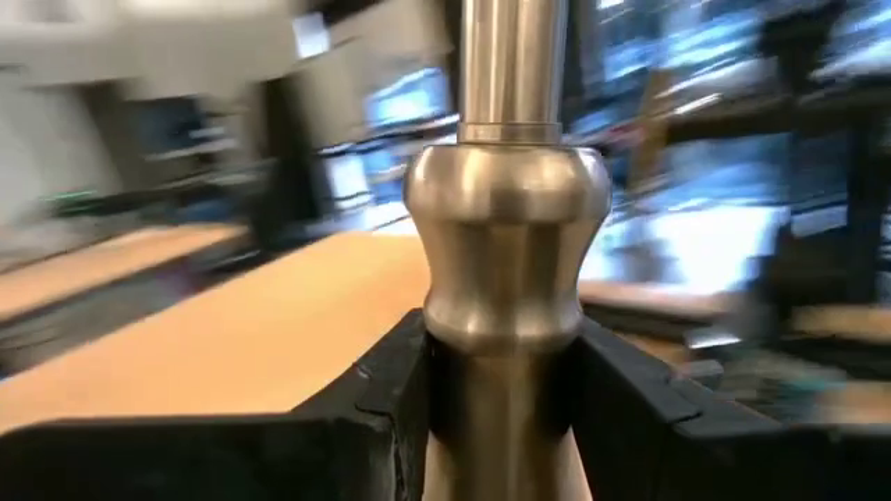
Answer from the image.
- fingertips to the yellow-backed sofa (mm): No yellow-backed sofa visible.
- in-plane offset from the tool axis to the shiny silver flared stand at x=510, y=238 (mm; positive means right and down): +0, -32
